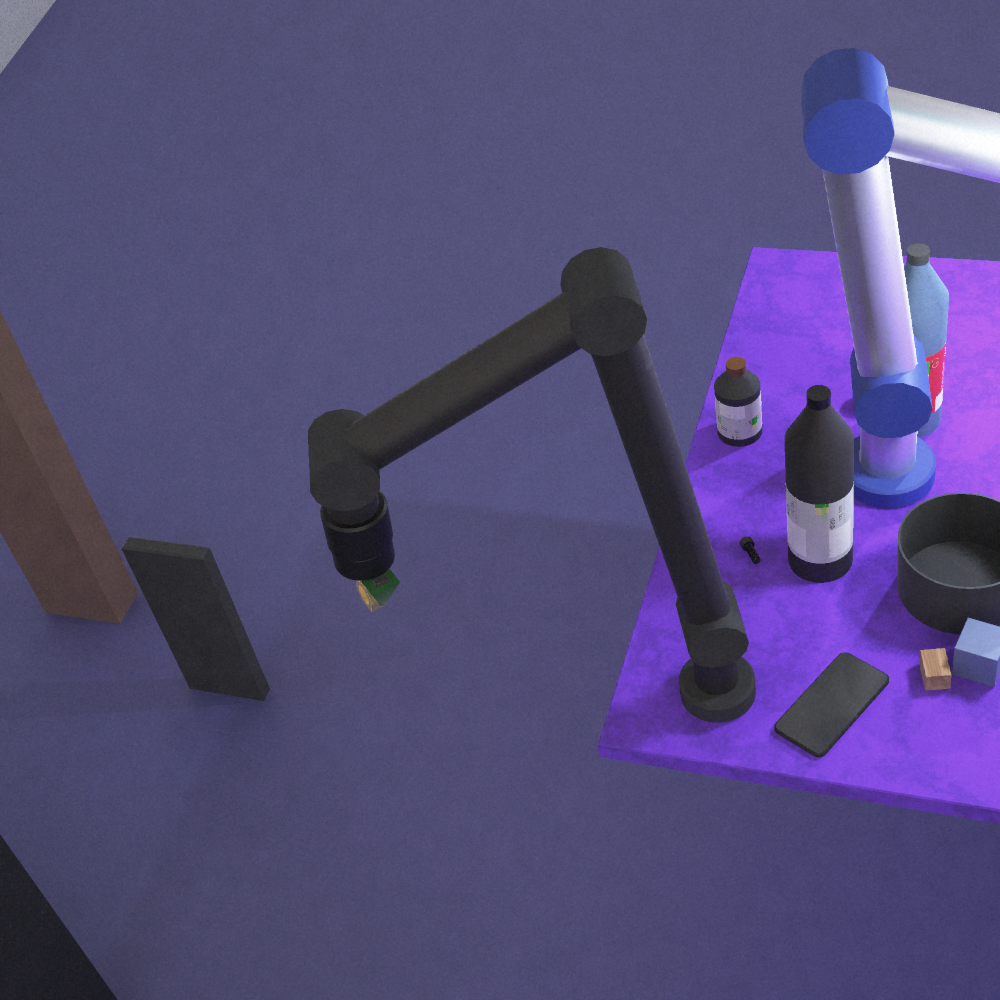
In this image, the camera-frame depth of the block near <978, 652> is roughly 6.3 feet.
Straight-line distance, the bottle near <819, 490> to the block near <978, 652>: 0.9 feet.
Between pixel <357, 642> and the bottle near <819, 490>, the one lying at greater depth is pixel <357, 642>.
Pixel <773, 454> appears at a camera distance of 7.5 feet.
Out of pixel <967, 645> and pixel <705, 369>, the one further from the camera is pixel <705, 369>.
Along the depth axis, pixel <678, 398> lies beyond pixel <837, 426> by 6.0 feet.
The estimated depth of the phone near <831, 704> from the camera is 6.4 feet.
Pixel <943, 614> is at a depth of 6.5 feet.
